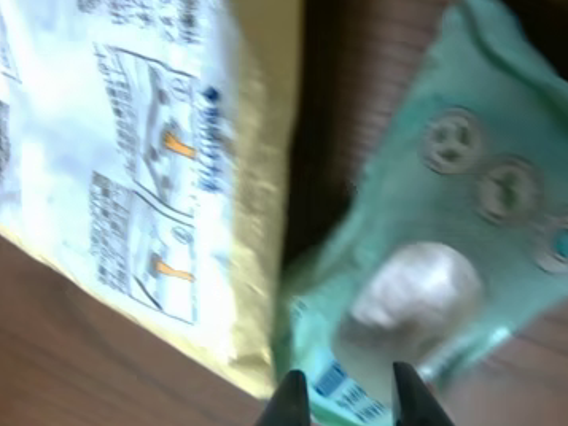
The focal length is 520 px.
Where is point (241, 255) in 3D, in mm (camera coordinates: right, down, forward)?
(-9, 9, 110)

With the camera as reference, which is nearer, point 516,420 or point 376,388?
point 376,388

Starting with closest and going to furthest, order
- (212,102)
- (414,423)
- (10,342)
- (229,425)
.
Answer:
(414,423) < (212,102) < (229,425) < (10,342)

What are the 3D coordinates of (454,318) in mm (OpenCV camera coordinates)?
(36, 22, 105)

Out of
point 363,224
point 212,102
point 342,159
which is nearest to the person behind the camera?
point 212,102

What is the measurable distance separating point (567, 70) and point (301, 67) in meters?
0.065

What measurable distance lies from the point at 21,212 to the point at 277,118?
0.293 ft

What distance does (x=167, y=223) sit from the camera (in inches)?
4.42

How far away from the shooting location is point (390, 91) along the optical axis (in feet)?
0.430

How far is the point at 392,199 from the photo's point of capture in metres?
0.109

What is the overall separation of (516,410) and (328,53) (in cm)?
12.3

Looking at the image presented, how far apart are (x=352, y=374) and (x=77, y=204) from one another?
0.079 metres

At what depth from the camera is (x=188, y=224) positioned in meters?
0.109

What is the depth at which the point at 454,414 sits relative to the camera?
165 millimetres

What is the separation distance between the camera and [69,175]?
0.129 meters

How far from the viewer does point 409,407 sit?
0.239ft

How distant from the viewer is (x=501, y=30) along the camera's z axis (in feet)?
0.337

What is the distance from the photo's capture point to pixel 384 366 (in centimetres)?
11.7

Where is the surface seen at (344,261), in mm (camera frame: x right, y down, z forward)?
(15, 12, 122)

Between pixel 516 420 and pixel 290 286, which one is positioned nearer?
pixel 290 286

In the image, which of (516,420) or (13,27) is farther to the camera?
(516,420)

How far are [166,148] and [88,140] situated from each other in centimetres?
2.5
